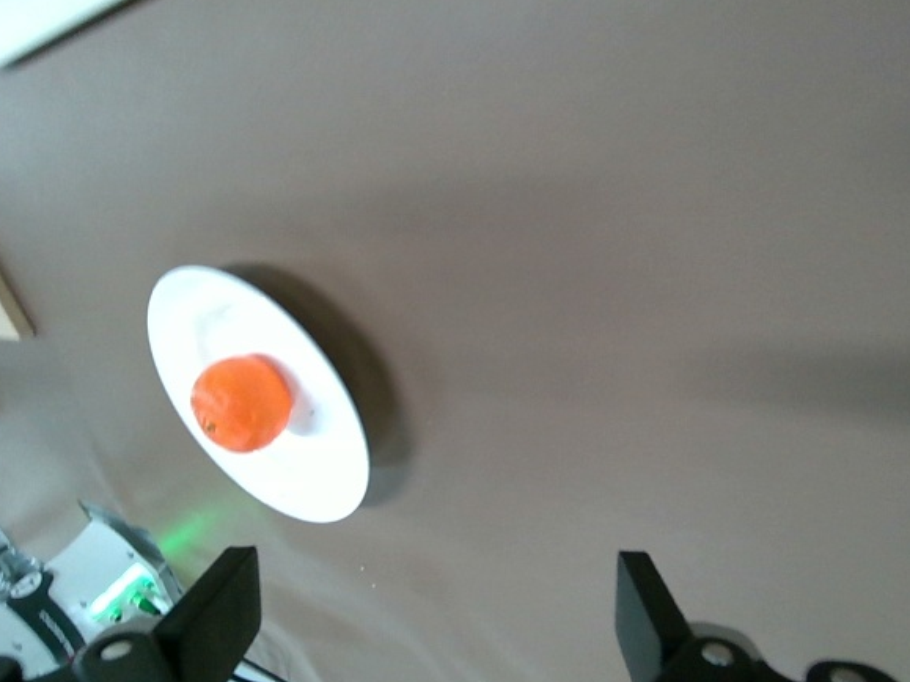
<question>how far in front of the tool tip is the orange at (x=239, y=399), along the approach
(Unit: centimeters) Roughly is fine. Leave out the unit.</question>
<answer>28</answer>
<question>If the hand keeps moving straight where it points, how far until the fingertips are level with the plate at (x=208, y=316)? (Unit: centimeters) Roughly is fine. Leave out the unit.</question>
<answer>32</answer>
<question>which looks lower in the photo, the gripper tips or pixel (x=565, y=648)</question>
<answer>pixel (x=565, y=648)</answer>
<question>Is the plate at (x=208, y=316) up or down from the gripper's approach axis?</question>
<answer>up</answer>
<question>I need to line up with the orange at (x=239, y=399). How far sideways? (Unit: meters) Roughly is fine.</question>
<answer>0.16 left</answer>
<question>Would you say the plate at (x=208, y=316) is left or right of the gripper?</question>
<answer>left</answer>
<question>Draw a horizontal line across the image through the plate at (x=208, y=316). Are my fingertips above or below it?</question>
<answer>below</answer>
